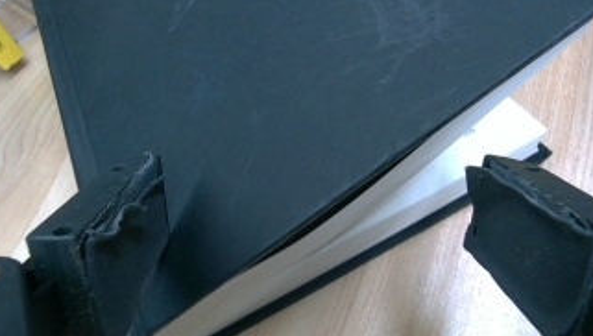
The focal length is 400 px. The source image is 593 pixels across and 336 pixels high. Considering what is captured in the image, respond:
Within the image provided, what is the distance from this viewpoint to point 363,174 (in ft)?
0.268

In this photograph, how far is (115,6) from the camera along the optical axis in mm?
148

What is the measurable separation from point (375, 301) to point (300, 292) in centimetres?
2.5

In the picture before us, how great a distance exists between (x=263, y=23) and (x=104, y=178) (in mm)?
59

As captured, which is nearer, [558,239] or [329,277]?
[558,239]

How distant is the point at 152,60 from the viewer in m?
0.123

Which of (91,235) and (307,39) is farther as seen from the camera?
(307,39)

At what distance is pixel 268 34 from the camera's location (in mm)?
107

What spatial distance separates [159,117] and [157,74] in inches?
0.63

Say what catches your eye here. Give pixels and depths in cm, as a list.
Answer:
- cover [300,87]: 9.6 cm

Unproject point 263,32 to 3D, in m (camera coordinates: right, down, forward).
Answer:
(-0.009, -0.036, 0.108)

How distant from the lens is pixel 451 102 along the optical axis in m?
0.081

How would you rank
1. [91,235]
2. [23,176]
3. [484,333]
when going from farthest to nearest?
1. [23,176]
2. [484,333]
3. [91,235]

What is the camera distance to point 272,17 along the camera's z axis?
0.356 ft

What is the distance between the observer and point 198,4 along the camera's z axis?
0.410 ft

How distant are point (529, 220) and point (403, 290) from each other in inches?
2.56

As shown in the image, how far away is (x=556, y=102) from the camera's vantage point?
0.164 metres

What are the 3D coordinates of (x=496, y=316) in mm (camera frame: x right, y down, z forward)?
(62, 46, 122)
